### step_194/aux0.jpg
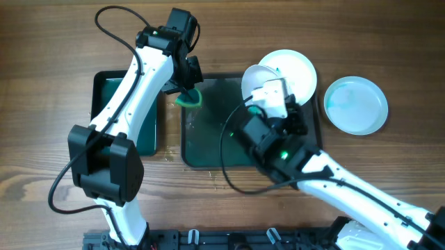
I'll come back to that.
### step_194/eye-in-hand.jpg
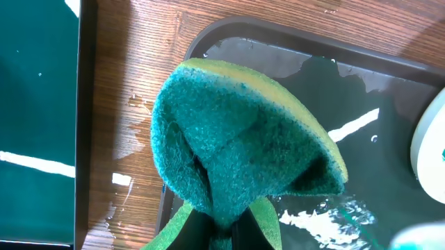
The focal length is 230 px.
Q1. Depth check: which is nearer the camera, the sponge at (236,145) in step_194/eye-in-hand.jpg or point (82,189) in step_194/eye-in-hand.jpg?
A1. sponge at (236,145) in step_194/eye-in-hand.jpg

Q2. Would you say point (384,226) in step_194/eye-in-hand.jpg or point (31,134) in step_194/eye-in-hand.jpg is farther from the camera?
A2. point (384,226) in step_194/eye-in-hand.jpg

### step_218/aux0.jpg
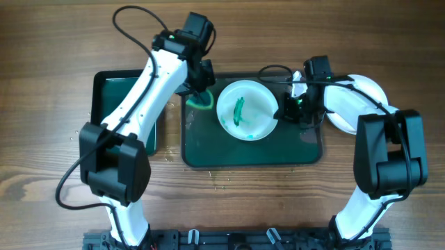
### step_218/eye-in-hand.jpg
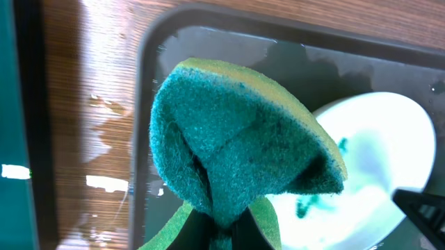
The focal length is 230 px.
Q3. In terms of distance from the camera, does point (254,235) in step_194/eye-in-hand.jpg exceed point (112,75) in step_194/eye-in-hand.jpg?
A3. No

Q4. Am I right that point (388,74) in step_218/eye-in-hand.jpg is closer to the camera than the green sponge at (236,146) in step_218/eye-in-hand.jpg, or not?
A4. No

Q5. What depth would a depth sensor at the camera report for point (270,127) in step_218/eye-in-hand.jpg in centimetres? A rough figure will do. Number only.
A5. 7

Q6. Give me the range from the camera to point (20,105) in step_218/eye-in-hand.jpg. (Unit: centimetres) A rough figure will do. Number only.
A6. 15

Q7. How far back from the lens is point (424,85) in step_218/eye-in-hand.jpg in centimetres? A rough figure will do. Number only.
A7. 22

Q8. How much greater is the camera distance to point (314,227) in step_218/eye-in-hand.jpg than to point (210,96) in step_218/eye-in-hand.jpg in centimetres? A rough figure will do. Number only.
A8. 19

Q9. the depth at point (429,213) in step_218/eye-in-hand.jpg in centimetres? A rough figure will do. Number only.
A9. 22

